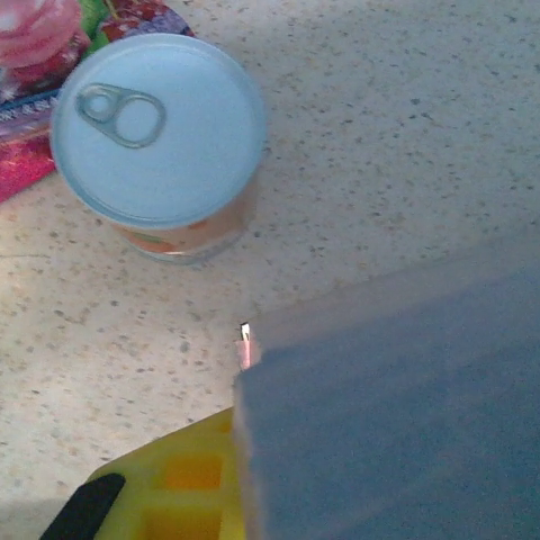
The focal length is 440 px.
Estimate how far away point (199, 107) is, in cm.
15.8
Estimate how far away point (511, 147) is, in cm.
22.4
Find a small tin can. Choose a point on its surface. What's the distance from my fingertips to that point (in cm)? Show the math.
Where the fingertips would meet: at (262, 430), depth ≈ 9.3 cm
Small tin can: at (160, 118), depth ≈ 15.6 cm
Forward = object depth − fingertip depth = 15.6 − 9.3 = 6.3 cm
Right of the fingertips ≈ -3.6 cm
Down from the fingertips ≈ -8.8 cm
Distance = √(forward² + right² + down²) = √(6.3² + (-3.6)² + (-8.8)²) = 11.4 cm
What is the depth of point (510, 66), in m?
0.234
